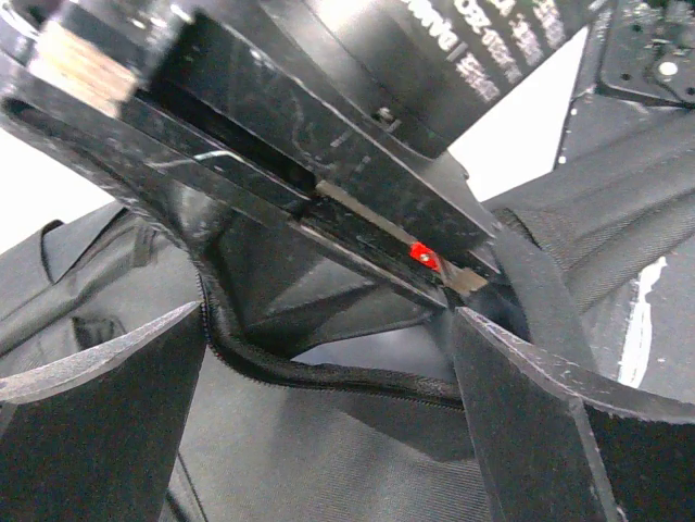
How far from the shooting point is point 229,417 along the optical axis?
220mm

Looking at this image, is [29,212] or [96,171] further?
[29,212]

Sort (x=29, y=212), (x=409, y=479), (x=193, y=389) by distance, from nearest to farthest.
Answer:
1. (x=193, y=389)
2. (x=409, y=479)
3. (x=29, y=212)

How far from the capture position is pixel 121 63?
0.057 m

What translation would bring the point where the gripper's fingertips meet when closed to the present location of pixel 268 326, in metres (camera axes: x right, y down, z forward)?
(-0.019, 0.003, -0.013)

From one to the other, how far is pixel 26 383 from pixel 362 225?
2.82 inches

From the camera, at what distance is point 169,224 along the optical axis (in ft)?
0.292

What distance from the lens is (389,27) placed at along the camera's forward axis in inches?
2.67

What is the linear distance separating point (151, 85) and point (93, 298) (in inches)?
8.70

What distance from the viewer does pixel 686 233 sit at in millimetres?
253

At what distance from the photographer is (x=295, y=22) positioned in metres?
0.068

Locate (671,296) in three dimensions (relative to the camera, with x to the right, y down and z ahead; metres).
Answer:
(0.190, 0.019, 0.245)

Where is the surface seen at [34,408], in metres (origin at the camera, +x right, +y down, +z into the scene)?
(-0.050, 0.023, 0.067)

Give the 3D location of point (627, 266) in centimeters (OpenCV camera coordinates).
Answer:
(16.8, 0.2, 25.2)

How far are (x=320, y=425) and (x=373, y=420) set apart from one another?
26 millimetres

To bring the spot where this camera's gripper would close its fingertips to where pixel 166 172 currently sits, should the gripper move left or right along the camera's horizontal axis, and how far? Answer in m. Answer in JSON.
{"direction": "left", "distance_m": 0.025}

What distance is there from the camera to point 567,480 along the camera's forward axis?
0.232 ft

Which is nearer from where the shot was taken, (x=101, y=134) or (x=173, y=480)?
(x=101, y=134)

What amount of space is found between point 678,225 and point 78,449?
1.025 ft

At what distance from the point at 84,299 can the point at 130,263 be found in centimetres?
3.3

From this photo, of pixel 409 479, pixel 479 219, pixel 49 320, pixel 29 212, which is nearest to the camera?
pixel 479 219

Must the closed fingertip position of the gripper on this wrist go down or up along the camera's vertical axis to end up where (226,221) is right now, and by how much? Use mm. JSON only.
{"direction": "up", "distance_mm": 28}

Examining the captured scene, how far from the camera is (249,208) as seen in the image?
82 mm

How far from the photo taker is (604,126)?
0.913ft

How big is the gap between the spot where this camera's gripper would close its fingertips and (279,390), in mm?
93

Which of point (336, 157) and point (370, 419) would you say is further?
point (370, 419)

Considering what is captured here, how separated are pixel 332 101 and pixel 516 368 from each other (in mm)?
67
